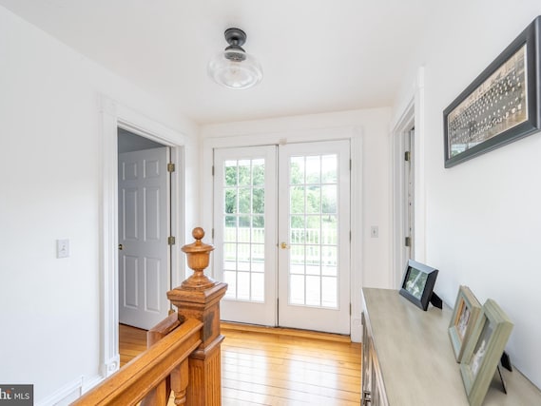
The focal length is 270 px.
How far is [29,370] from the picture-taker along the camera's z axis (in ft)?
4.59

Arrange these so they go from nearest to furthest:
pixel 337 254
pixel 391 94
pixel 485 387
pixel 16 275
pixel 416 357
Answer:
1. pixel 485 387
2. pixel 416 357
3. pixel 16 275
4. pixel 391 94
5. pixel 337 254

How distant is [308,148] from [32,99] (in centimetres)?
213

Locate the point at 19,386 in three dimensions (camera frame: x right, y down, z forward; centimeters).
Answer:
(-124, 91, 133)

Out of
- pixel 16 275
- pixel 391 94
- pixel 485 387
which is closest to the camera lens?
pixel 485 387

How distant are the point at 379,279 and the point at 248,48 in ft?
7.36

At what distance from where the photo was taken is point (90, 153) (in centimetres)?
177

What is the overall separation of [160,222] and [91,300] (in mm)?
1127

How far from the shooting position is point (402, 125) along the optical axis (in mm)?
2092

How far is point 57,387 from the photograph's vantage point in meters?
1.54

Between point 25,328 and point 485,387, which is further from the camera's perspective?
point 25,328

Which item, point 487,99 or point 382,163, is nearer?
point 487,99

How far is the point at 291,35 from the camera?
1.49 m

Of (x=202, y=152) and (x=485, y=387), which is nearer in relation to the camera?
(x=485, y=387)

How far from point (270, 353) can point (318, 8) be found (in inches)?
99.7

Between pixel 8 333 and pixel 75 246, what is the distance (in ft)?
1.67

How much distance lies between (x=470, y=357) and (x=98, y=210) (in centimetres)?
205

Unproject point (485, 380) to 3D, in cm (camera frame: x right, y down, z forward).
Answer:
(41, 34, 50)

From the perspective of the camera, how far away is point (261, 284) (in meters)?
2.91

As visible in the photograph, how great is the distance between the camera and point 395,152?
7.75 ft

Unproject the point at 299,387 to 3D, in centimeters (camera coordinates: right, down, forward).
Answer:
(21, 132, 192)

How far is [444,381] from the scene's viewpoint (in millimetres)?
595

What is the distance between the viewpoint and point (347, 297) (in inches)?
104
